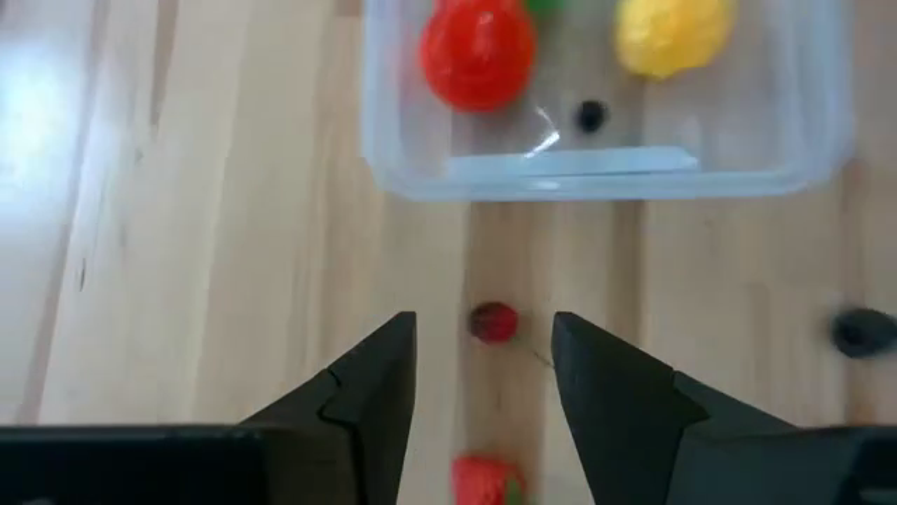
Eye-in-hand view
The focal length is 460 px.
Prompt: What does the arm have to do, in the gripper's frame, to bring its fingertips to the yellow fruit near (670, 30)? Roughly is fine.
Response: 9 cm right, then 8 cm up, then 13 cm forward

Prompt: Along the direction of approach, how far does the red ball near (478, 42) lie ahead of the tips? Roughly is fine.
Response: 12 cm

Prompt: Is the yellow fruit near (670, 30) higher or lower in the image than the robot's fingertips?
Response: higher

